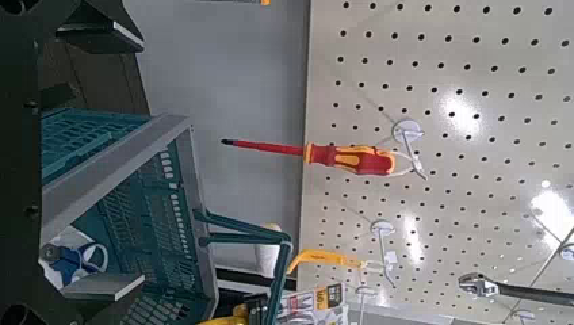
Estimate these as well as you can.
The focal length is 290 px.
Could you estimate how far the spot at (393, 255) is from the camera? About 507 millimeters.
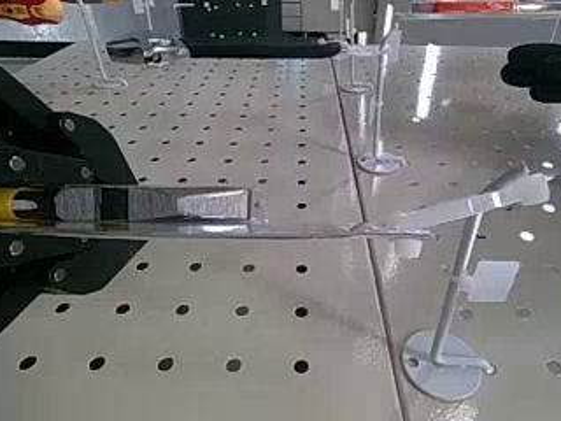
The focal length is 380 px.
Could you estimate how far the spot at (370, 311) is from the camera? About 183 millimeters.
